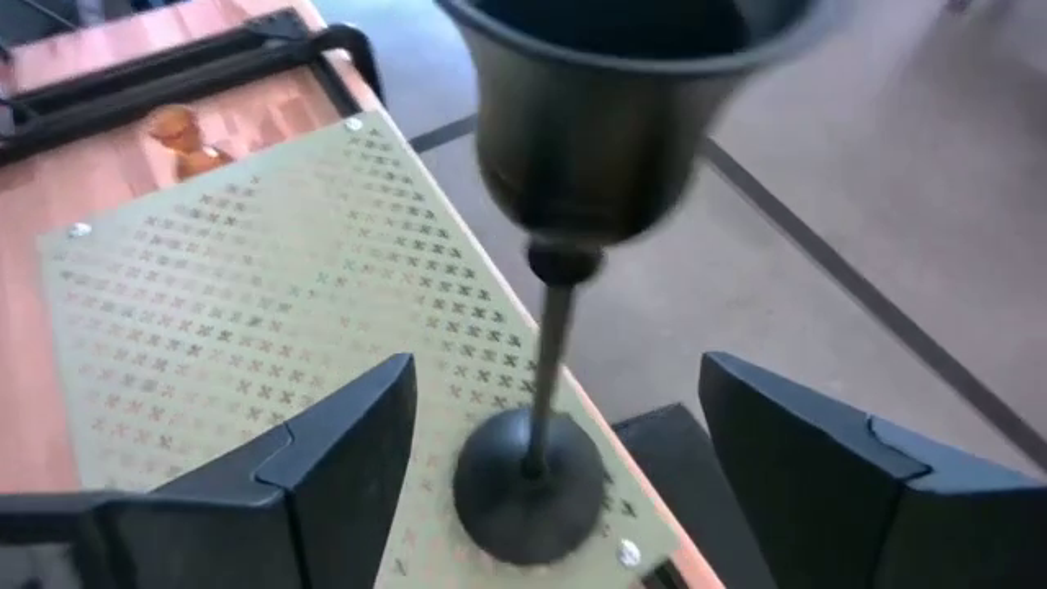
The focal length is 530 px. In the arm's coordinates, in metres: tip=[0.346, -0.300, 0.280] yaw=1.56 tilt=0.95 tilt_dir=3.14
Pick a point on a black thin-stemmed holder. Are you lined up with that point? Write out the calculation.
Black thin-stemmed holder: at (529, 473)
Where the gripper would land if lowered straight down: (543, 512)
Error right in the picture ≈ -0.006 m
Error up in the picture ≈ 0.013 m
Picture right, in the arm's axes = (cos(yaw), sin(yaw)) = (cos(1.56), sin(1.56)) = (0.011, 1.000)
Picture up, in the arm's axes = (-sin(yaw), cos(yaw)) = (-1.000, 0.011)
Move = error right × picture right + error up × picture up = -0.006 × (0.011, 1.000) + 0.013 × (-1.000, 0.011) = (-0.013, -0.006) m
Goal = tip + move = (0.346, -0.300) + (-0.013, -0.006) = (0.333, -0.306) m
Distance to move = √((-0.013)² + (-0.006)²) = 0.014 m
Lined up (within 0.02 m)? 0.014 < 0.02, so yes
